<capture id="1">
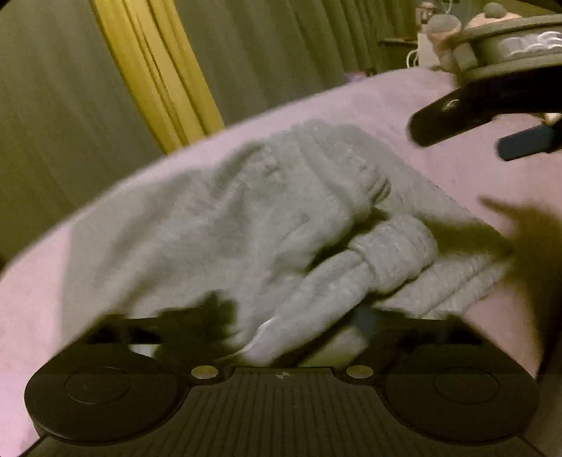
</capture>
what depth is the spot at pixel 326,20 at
around 0.991 metres

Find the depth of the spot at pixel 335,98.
around 0.463 metres

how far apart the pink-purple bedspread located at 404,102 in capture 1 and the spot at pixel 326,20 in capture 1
around 1.047 metres

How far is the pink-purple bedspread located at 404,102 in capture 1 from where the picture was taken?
around 0.381 metres

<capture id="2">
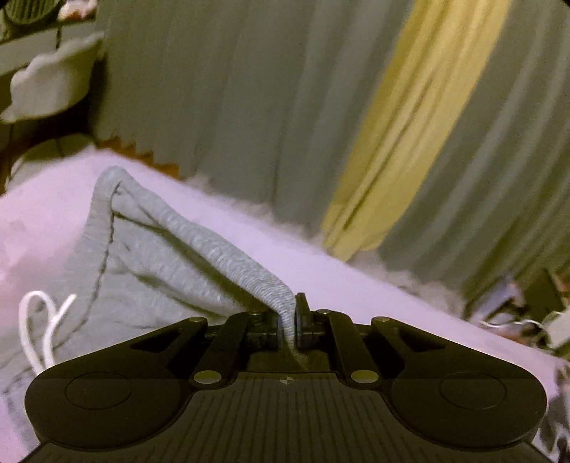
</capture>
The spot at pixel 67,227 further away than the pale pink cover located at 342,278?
no

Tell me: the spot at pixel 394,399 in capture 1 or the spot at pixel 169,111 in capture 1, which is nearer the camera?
the spot at pixel 394,399 in capture 1

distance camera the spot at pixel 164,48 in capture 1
around 0.797 metres

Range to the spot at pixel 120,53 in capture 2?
around 0.824 metres

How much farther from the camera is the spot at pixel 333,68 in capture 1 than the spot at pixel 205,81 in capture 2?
0.289 metres

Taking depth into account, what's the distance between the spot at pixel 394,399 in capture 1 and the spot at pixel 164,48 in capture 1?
around 1.229 metres

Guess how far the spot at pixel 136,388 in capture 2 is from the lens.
around 0.050 metres

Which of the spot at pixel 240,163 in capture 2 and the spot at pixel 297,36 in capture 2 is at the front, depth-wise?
the spot at pixel 297,36 in capture 2

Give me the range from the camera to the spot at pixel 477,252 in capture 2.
around 1.089 metres

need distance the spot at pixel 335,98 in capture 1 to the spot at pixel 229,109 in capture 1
around 0.810 metres

